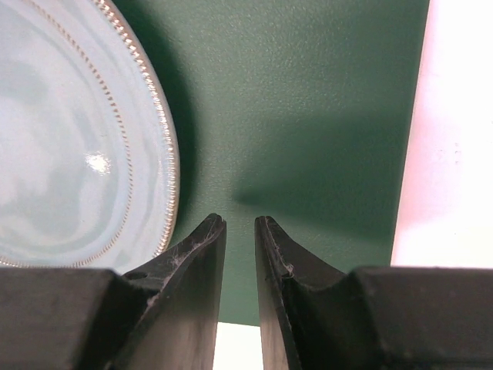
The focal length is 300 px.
For the dark green placemat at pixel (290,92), what's the left/right correction for the gripper? Measure in centimetres.
Answer:
2.3 centimeters right.
From the wrist camera, does the plate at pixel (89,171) show up left or right of the gripper?
Answer:
Left.
In the direction the gripper is pointing, how far off is the dark green placemat? Measure in centimetres.
Answer:
3.7 centimeters.
